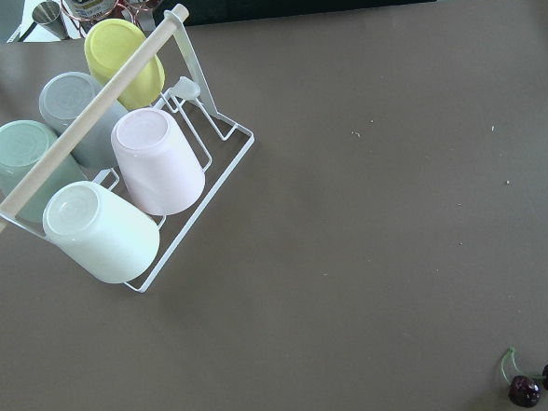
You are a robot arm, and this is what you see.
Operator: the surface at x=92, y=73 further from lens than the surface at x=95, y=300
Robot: Nope.
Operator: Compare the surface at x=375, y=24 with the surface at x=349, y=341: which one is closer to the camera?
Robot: surface at x=349, y=341
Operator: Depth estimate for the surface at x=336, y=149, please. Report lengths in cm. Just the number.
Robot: 52.8
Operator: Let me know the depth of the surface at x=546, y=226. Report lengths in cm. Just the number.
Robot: 48.1
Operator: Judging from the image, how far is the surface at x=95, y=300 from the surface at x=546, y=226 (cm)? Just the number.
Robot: 51.2
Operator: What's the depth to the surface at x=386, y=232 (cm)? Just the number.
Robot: 49.0
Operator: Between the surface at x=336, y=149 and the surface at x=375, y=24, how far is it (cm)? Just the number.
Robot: 19.5
